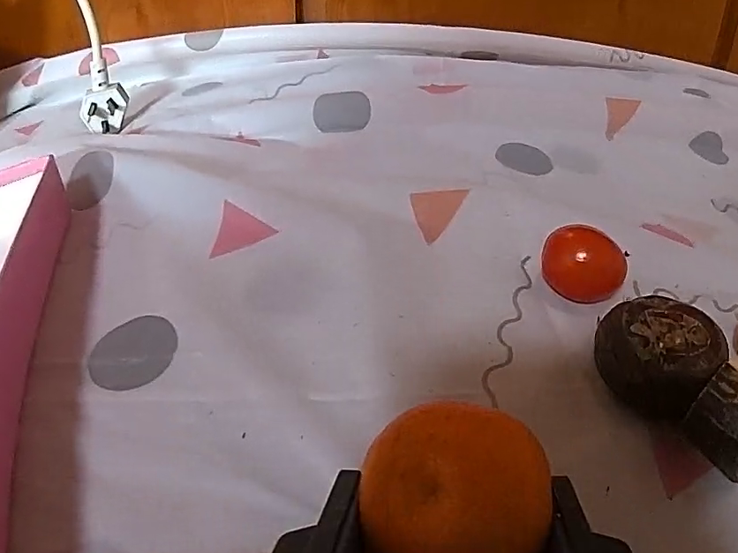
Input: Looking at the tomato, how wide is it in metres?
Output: I'd put it at 0.031 m.
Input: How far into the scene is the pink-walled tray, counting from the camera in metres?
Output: The depth is 0.107 m.
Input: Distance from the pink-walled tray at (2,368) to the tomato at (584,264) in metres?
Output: Estimated: 0.183 m.
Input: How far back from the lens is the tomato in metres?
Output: Around 0.180 m.
